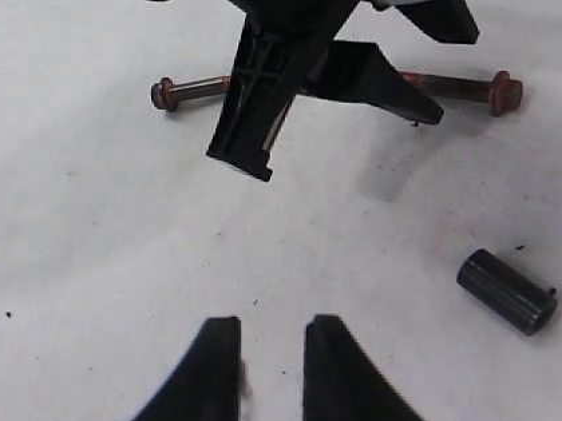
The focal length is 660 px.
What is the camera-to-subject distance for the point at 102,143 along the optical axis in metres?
0.388

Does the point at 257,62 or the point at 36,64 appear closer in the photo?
the point at 257,62

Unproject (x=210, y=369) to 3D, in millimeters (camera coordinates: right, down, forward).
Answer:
(-10, 22, 93)

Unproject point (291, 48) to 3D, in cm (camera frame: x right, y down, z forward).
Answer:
(0.3, -5.5, 21.9)

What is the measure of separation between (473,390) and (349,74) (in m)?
0.128

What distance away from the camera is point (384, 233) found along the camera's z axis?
0.964 ft

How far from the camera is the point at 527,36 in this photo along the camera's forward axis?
12.12 inches

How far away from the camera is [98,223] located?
363 millimetres

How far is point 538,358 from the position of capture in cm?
24.9

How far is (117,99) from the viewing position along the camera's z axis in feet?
1.311

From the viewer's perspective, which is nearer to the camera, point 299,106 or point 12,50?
point 299,106

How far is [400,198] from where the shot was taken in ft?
0.977

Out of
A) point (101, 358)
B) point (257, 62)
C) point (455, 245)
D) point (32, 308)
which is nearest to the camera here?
point (257, 62)

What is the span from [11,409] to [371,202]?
207 millimetres

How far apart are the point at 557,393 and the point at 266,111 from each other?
0.146 metres

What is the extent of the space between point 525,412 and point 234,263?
0.141 meters

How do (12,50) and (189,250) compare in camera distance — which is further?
(12,50)

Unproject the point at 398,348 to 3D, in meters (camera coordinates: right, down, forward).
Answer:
(0.048, 0.056, 0.270)

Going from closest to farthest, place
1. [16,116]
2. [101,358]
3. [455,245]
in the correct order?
[455,245]
[101,358]
[16,116]

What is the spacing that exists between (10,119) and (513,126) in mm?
315

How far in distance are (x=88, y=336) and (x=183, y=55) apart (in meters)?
0.173

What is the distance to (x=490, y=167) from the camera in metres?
0.288

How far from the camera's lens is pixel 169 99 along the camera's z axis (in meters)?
0.369
